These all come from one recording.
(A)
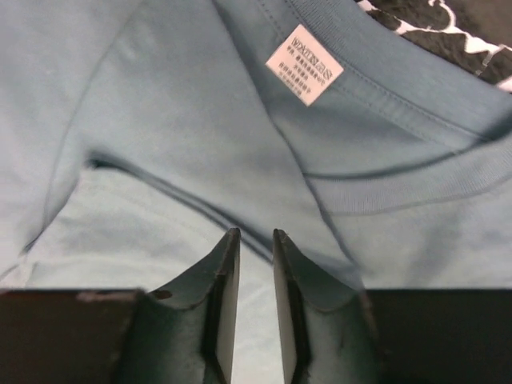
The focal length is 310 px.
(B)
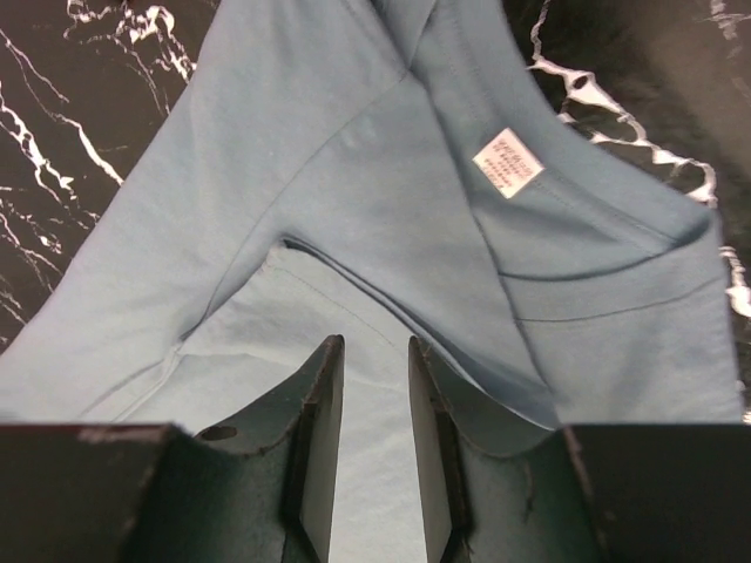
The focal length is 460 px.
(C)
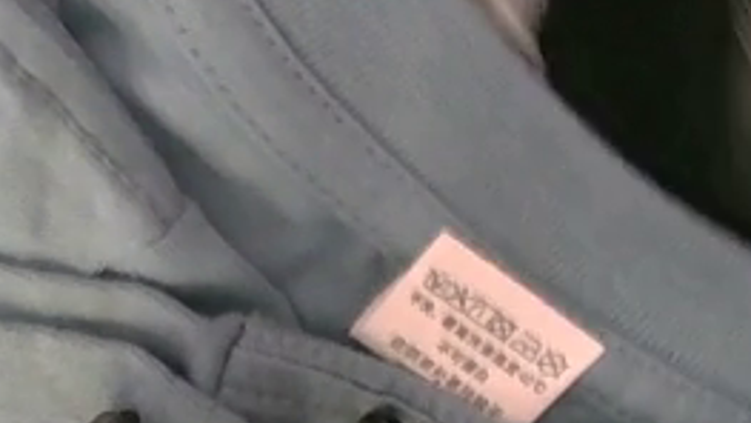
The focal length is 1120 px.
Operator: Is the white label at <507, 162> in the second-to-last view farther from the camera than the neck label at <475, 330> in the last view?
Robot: Yes
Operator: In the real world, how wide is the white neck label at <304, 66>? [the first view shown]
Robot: 2.5 centimetres
